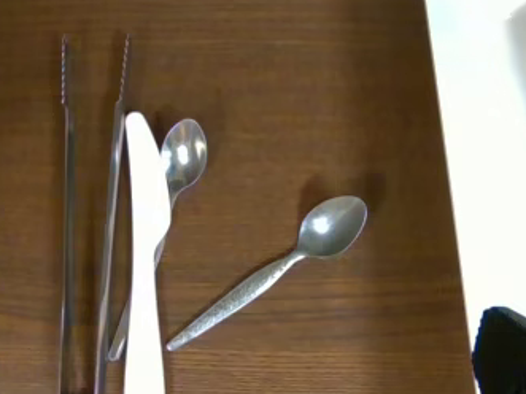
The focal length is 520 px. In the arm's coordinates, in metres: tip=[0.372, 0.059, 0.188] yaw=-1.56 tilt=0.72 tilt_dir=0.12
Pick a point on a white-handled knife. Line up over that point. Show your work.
White-handled knife: pixel (150, 194)
Spot straight below the gripper: (266, 307)
Offset right in the image ~ -0.066 m
Offset up in the image ~ 0.063 m
Image right, in the arm's axes = (cos(yaw), sin(yaw)) = (cos(-1.56), sin(-1.56)) = (0.011, -1.000)
Image up, in the arm's axes = (-sin(yaw), cos(yaw)) = (1.000, 0.011)
Move = offset right * image right + offset up * image up = -0.066 * (0.011, -1.000) + 0.063 * (1.000, 0.011) = (0.062, 0.067) m
New position = tip + move = (0.372, 0.059) + (0.062, 0.067) = (0.434, 0.126) m
Distance to move = sqrt(0.062**2 + 0.067**2) = 0.091 m
Already lined up (within 0.02 m)? 0.091 >= 0.02, so no
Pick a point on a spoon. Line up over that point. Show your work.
Spoon: pixel (334, 220)
Spot straight below the gripper: (266, 307)
Offset right in the image ~ 0.038 m
Offset up in the image ~ 0.047 m
Image right, in the arm's axes = (cos(yaw), sin(yaw)) = (cos(-1.56), sin(-1.56)) = (0.011, -1.000)
Image up, in the arm's axes = (-sin(yaw), cos(yaw)) = (1.000, 0.011)
Move = offset right * image right + offset up * image up = 0.038 * (0.011, -1.000) + 0.047 * (1.000, 0.011) = (0.047, -0.037) m
New position = tip + move = (0.372, 0.059) + (0.047, -0.037) = (0.419, 0.022) m
Distance to move = sqrt(0.047**2 + (-0.037)**2) = 0.060 m
Already lined up (within 0.02 m)? 0.060 >= 0.02, so no
